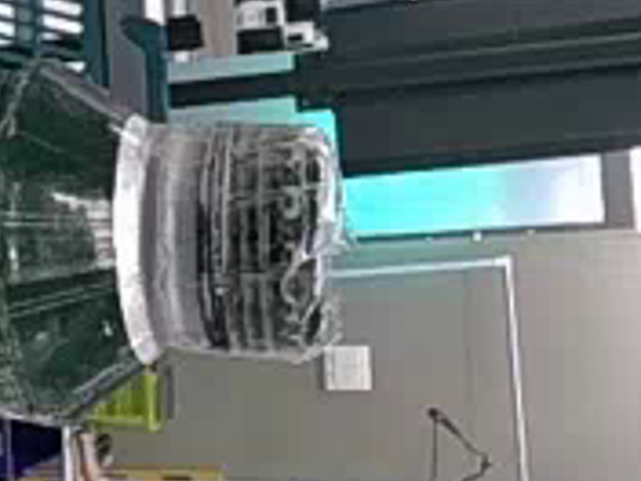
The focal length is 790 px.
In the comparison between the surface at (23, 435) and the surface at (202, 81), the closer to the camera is the surface at (202, 81).
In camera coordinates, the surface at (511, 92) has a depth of 1.54 m.
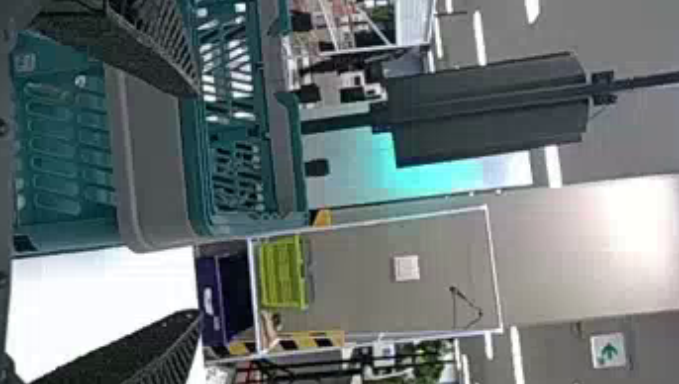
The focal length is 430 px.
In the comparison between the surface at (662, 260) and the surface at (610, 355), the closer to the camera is the surface at (662, 260).
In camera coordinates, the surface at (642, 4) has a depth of 2.52 m.
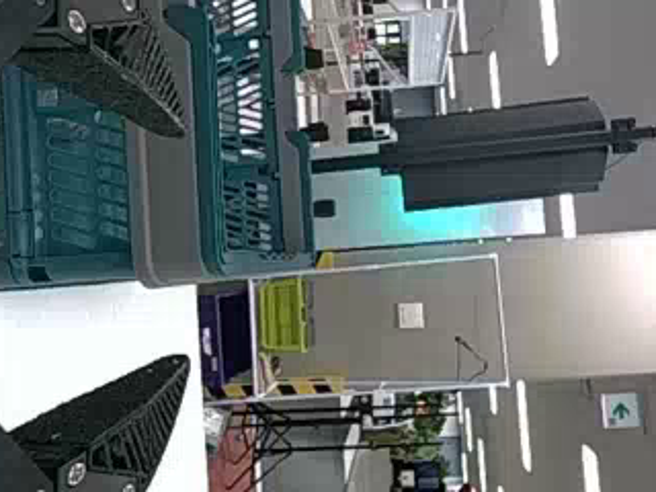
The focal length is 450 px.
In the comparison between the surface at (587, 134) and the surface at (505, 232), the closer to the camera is the surface at (587, 134).
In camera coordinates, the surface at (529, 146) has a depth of 1.43 m.
